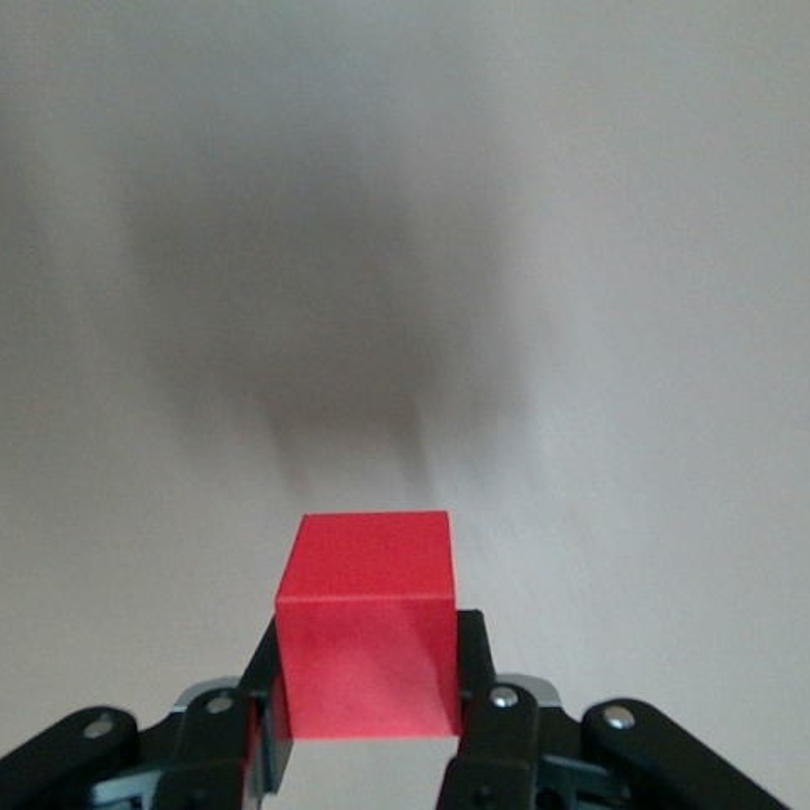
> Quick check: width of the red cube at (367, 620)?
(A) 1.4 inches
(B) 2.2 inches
(A) 1.4 inches
